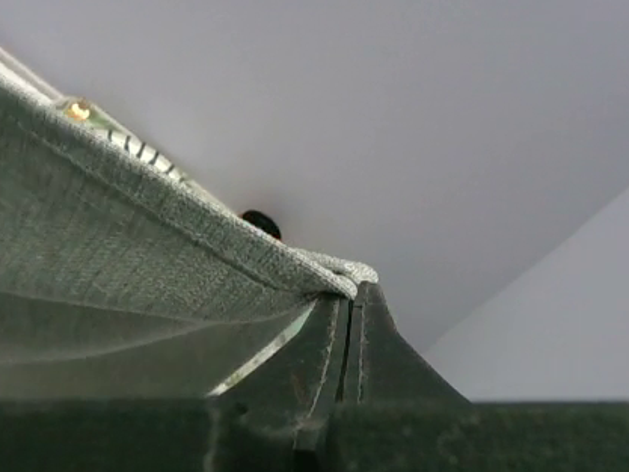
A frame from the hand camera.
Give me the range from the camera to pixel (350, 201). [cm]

90.3 centimetres.

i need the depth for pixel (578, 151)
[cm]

75.6 centimetres.

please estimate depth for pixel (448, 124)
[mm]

791 millimetres.

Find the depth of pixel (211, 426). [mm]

38 millimetres.

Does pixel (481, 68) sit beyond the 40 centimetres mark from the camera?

Yep.

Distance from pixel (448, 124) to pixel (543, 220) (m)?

0.199 metres.

